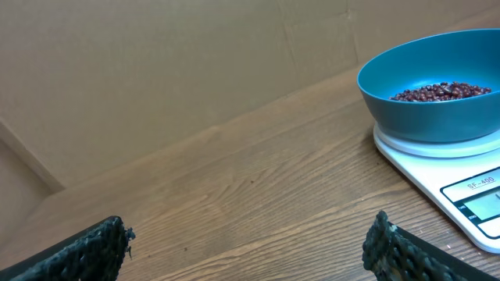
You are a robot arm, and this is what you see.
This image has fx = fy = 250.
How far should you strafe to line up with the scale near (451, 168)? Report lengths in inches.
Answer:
8.0 in right.
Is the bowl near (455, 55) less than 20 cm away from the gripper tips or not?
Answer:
No.
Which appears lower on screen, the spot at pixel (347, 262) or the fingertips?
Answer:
The spot at pixel (347, 262).
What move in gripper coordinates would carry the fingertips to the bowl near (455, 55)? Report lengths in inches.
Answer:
10.2 in right; 1.2 in up; 10.3 in forward.
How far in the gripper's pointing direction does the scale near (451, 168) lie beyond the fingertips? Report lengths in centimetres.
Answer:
Approximately 14.5 cm.
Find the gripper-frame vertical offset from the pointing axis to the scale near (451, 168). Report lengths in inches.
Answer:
2.5 in down.
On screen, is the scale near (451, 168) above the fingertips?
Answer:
Yes.
